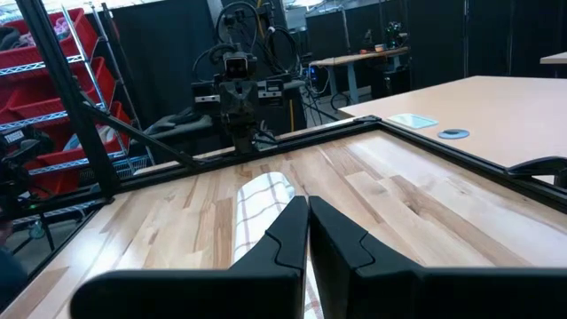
1. Depth estimate for the spot at pixel x=452, y=59, please. Roughly is fine.
about 3.0 m
2. So how far is the spot at pixel x=364, y=18 from the spot at pixel x=276, y=80? Roughly is fine.
about 4.4 m
3. How far does the spot at pixel x=357, y=41 lie from the point of view of this shot? Roughly is fine.
about 4.4 m
4. What depth does the camera see the spot at pixel x=555, y=247 at? Roughly is fine.
about 0.3 m
5. Of the spot at pixel x=176, y=133 and the spot at pixel x=551, y=19, which lies nearer to the camera?
the spot at pixel x=176, y=133
